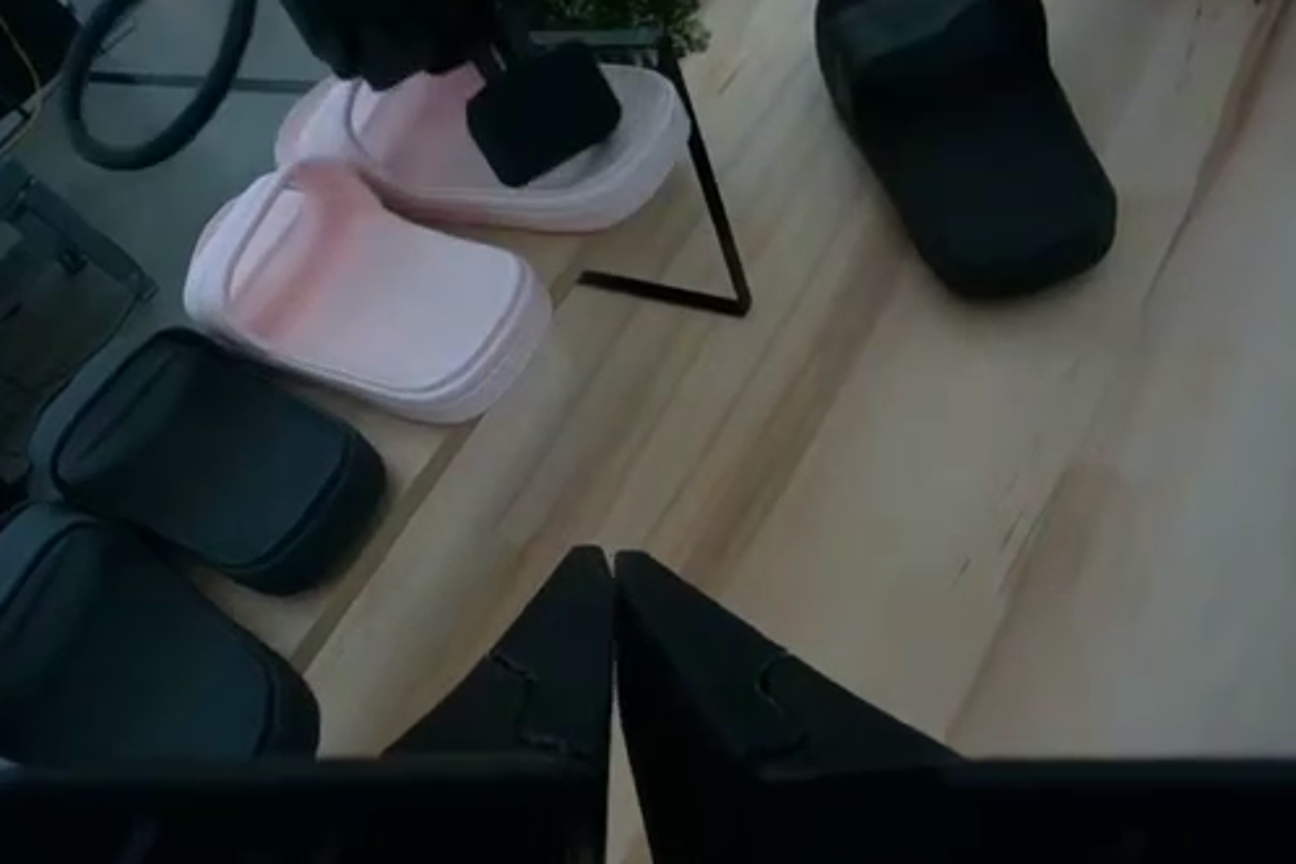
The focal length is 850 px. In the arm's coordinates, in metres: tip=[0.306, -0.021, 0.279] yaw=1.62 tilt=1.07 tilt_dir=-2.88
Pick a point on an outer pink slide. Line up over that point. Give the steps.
Outer pink slide: pixel (612, 178)
Where the gripper would land: below the image
Gap right in the image ≈ -0.017 m
Gap up in the image ≈ 0.255 m
Image right, in the arm's axes = (cos(yaw), sin(yaw)) = (cos(1.62), sin(1.62)) = (-0.049, 0.999)
Image up, in the arm's axes = (-sin(yaw), cos(yaw)) = (-0.999, -0.049)
Move = gap right × image right + gap up × image up = -0.017 × (-0.049, 0.999) + 0.255 × (-0.999, -0.049) = (-0.254, -0.029) m
Goal = tip + move = (0.306, -0.021) + (-0.254, -0.029) = (0.052, -0.050) m
Length of the move = √((-0.254)² + (-0.029)²) = 0.256 m
Lined up before the move (within 0.02 m)? 0.256 ≥ 0.02, so no
